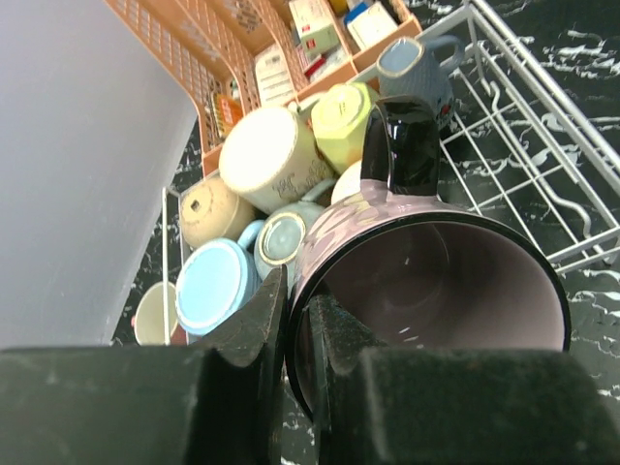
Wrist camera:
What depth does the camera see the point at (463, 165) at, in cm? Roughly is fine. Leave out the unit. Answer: 43
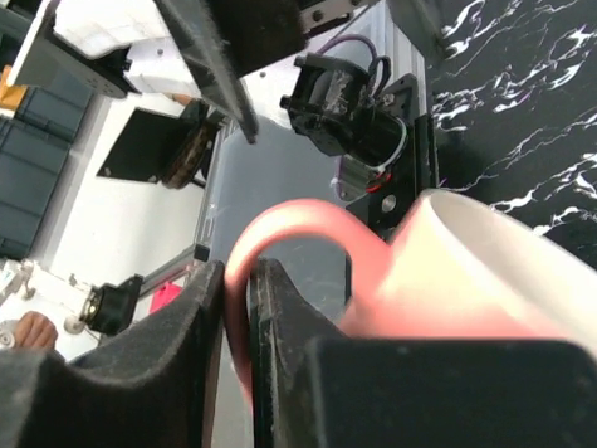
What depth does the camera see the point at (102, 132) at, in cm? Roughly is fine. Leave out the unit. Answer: 239
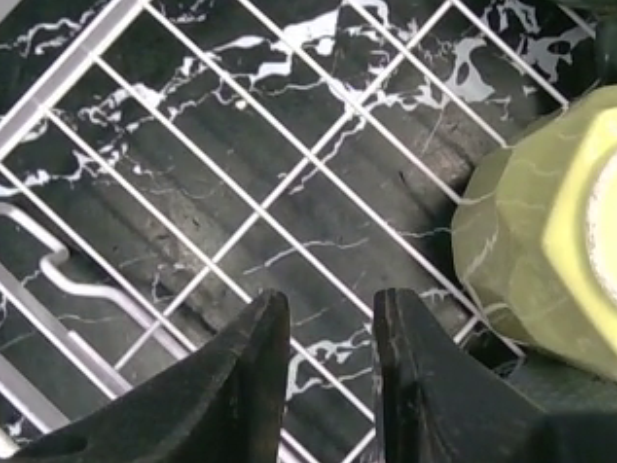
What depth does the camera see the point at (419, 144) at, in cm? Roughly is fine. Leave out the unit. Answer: 32
